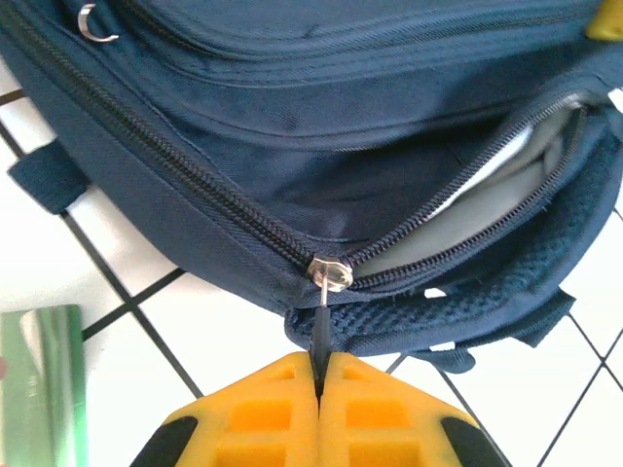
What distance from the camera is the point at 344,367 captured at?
0.273 ft

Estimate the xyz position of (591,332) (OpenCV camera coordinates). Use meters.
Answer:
(0.182, 0.062, 0.247)

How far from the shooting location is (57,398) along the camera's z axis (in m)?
0.138

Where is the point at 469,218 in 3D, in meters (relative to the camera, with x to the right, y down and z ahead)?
(0.048, -0.005, 0.115)

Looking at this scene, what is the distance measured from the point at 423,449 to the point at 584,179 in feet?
0.416

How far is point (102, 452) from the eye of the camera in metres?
0.143

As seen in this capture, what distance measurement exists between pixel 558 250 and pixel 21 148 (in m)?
0.206

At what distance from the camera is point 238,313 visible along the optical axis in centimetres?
17.2

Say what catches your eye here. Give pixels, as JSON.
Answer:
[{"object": "backpack", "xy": [292, 136]}]

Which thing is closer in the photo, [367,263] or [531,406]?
[367,263]

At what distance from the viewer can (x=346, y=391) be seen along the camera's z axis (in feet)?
0.237

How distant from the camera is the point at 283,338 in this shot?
0.176 meters

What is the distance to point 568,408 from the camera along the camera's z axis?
226 mm

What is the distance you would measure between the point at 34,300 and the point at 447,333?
15.1cm

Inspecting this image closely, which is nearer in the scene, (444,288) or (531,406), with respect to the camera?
(444,288)

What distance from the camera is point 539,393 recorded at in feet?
0.725

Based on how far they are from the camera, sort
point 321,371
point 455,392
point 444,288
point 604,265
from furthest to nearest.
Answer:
point 604,265 → point 455,392 → point 444,288 → point 321,371

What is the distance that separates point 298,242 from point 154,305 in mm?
90
